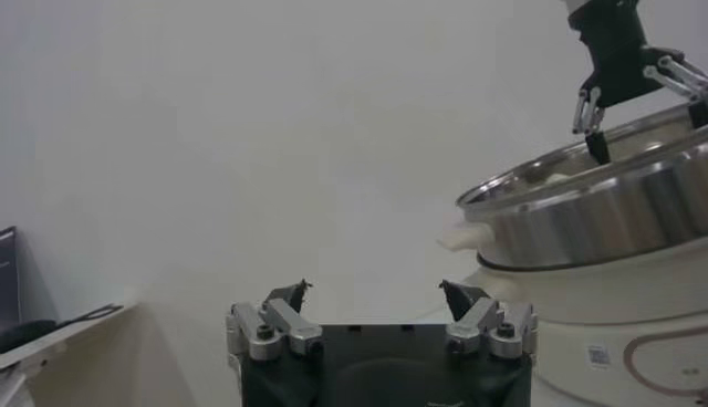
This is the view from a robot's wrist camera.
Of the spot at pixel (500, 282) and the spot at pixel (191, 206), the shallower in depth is the spot at pixel (500, 282).
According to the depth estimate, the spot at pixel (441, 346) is 0.154 m from the camera.
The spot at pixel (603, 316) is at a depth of 0.293 m.
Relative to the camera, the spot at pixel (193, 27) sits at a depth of 0.705 m.
